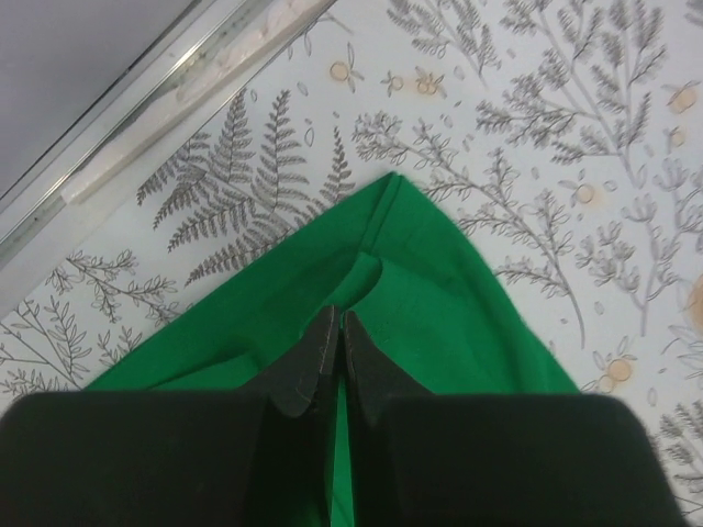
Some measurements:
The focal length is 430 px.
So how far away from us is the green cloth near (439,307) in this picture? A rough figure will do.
21 centimetres
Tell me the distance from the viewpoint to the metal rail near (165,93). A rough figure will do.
21 centimetres
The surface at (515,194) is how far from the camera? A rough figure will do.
21 centimetres
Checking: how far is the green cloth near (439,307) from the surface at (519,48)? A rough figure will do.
13 centimetres
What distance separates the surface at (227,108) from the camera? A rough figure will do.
20 centimetres
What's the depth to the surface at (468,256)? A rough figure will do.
21 centimetres
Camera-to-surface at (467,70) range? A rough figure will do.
20 centimetres
